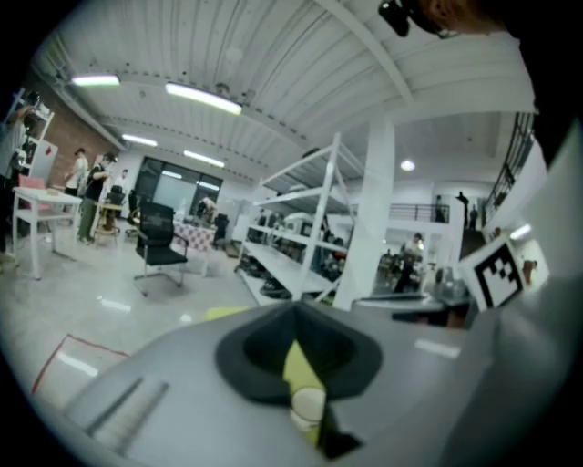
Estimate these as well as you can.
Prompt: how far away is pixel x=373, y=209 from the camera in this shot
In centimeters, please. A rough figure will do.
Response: around 110 centimeters

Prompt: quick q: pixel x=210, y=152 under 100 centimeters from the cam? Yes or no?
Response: no

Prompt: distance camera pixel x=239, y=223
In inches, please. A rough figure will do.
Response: around 200 inches

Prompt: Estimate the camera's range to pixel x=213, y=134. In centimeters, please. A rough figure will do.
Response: around 263 centimeters

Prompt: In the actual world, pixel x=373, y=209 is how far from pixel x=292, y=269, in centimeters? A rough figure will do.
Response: around 109 centimeters

